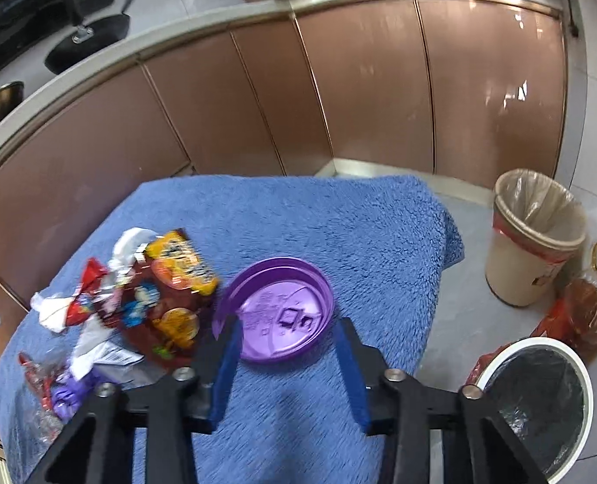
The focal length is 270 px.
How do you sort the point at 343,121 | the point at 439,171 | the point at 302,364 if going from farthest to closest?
1. the point at 343,121
2. the point at 439,171
3. the point at 302,364

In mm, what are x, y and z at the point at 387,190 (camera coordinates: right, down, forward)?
(91, -53, 262)

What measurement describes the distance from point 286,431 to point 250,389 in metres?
0.039

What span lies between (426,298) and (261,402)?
133 mm

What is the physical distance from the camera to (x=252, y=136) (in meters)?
0.782

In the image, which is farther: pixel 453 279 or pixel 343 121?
pixel 343 121

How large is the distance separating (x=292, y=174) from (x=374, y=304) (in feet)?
2.805

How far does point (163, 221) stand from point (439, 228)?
1.157 feet

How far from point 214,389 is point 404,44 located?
3.008 feet

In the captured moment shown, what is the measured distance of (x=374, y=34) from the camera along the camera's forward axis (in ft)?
2.090

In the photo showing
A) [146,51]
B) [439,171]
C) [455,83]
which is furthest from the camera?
[439,171]

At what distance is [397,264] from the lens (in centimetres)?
19.8

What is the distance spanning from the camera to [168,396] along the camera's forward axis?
0.060 metres

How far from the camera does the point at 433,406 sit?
0.063 meters

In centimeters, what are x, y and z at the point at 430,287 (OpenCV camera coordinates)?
(9.8, 3.3, 17.9)

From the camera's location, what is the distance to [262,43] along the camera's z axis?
682mm

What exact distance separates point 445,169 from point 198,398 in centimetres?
100.2

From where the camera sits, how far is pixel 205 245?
28.3 cm

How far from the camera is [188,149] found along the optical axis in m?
0.630

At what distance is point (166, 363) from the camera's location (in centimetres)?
15.9

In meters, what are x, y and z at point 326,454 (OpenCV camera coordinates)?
(0.017, 0.118, 0.115)

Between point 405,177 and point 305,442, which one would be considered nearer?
point 305,442
